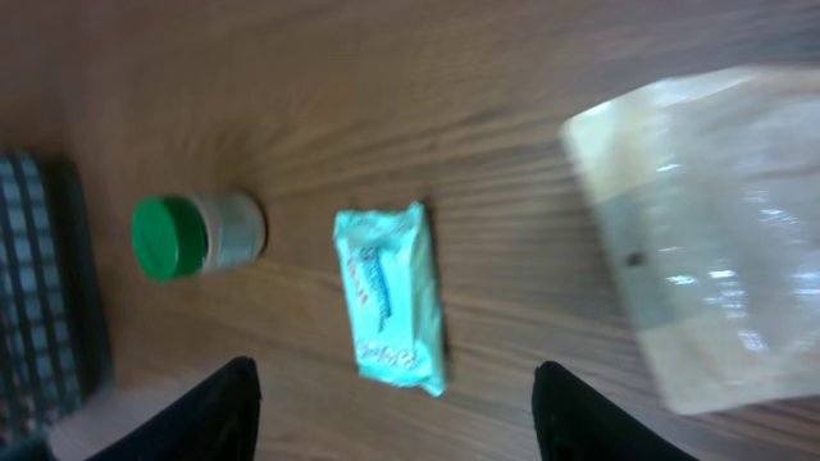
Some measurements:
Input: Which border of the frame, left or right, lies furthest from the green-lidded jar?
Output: right
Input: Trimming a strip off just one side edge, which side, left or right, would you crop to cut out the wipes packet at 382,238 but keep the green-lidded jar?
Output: right
